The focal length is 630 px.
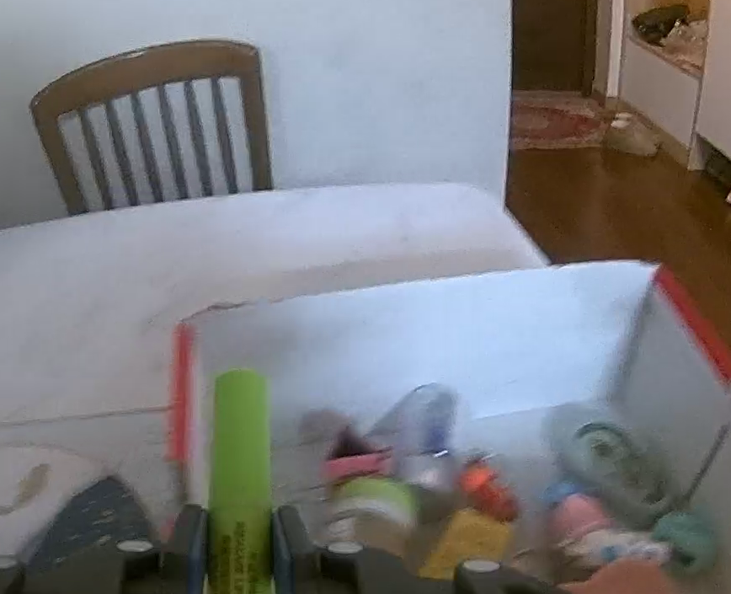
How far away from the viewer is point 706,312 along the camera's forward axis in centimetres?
169.8

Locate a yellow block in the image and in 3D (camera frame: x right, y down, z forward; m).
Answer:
(464, 540), at (0.053, 0.118, 0.293)

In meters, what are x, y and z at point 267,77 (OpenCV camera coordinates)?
(-0.182, -0.448, 1.207)

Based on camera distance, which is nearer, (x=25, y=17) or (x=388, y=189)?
(x=388, y=189)

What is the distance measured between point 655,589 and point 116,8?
1224 millimetres

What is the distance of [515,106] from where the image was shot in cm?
277.0

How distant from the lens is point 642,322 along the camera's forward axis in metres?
0.368

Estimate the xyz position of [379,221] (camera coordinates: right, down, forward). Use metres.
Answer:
(0.014, -0.072, 0.595)

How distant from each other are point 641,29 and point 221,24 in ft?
7.335

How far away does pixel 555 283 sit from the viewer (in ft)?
1.140

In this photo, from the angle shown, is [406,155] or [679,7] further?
[679,7]

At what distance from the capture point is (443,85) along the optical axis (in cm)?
128.2

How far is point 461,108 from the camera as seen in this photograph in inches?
52.06

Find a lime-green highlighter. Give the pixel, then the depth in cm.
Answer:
[241, 489], 13.6 cm

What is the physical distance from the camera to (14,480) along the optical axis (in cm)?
35.7

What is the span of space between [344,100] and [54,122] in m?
0.584

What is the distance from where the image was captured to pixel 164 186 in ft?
4.204

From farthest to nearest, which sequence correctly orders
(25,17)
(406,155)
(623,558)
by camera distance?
(406,155)
(25,17)
(623,558)

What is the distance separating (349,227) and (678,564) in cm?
40.6
